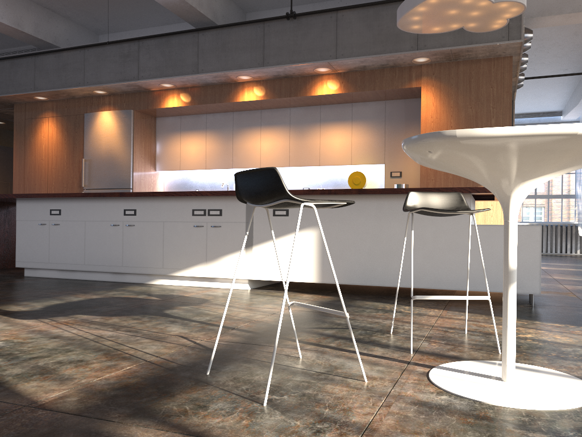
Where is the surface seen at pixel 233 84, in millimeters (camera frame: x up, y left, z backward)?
(2110, 1146, -7332)

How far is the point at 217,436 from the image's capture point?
4.76 feet

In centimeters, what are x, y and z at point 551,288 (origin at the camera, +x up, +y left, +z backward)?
(-63, -259, -545)

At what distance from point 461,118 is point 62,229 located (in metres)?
4.89

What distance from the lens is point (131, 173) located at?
790cm

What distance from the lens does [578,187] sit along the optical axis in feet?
45.6

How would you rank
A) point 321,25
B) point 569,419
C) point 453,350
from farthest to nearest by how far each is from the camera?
point 321,25, point 453,350, point 569,419

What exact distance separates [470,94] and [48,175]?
688 centimetres

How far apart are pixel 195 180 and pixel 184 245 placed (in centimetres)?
353

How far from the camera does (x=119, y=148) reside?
7.95 metres

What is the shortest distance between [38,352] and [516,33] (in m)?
5.51

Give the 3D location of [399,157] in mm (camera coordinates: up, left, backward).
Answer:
(1002, -1216, -7053)

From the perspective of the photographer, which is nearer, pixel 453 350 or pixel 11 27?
pixel 453 350

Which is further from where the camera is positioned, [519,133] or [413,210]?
[413,210]

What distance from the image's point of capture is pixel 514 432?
4.96 ft

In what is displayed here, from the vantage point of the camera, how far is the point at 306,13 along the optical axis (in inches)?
248

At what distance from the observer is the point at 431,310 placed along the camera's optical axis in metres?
3.79

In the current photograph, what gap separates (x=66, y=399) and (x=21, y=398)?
0.16m

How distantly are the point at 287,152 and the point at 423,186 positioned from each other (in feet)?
7.45

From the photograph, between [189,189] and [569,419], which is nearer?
[569,419]

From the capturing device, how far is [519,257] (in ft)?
13.3

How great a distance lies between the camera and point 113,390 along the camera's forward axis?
1847 millimetres

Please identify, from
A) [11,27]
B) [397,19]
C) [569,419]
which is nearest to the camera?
[569,419]
